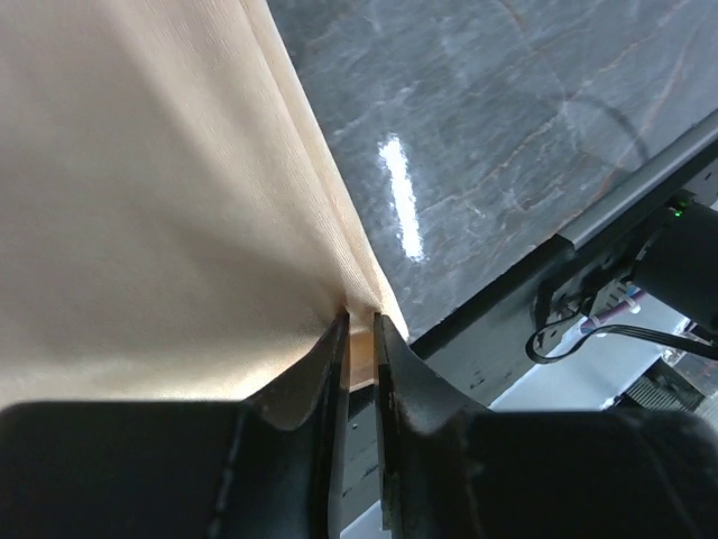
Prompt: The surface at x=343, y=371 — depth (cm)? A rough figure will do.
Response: Maybe 11 cm.

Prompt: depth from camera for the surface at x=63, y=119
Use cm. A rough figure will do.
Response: About 8 cm from the camera.

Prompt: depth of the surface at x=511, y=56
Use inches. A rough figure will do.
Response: I'd estimate 5 in.

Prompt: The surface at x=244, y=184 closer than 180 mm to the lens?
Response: yep

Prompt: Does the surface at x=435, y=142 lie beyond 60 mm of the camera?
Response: yep

